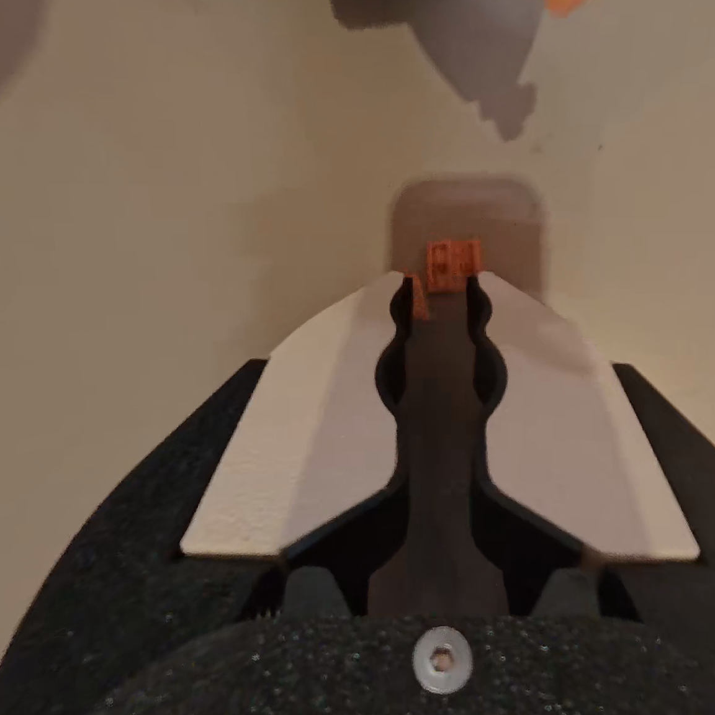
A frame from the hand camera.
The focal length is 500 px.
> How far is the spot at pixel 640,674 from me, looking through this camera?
Roughly 0.048 m.
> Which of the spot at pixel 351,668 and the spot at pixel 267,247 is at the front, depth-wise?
The spot at pixel 351,668.
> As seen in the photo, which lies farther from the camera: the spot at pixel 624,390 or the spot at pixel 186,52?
The spot at pixel 186,52.
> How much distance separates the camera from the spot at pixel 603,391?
Roughly 0.083 m.
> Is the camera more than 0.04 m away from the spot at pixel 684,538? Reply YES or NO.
YES.
